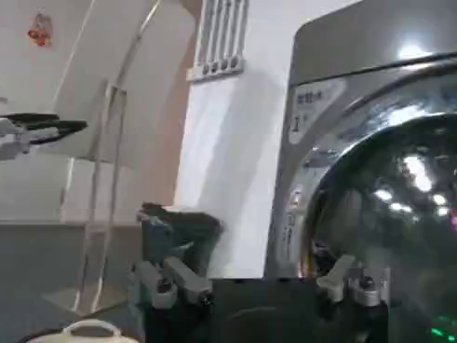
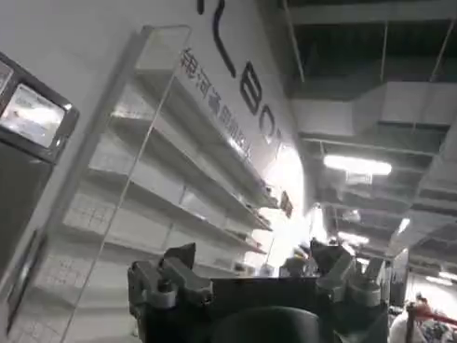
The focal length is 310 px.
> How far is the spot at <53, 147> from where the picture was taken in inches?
27.7in from the camera.
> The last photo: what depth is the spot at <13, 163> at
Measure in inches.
Somewhere near 24.4in.
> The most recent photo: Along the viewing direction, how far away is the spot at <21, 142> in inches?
24.7in from the camera.
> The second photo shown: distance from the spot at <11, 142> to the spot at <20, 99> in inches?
3.2in or so.
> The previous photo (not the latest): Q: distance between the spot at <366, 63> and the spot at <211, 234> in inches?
About 62.4in, straight-line.
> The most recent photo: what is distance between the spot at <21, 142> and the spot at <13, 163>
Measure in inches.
Roughly 1.7in.
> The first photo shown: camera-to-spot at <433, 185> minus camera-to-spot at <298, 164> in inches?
That's about -6.5in.
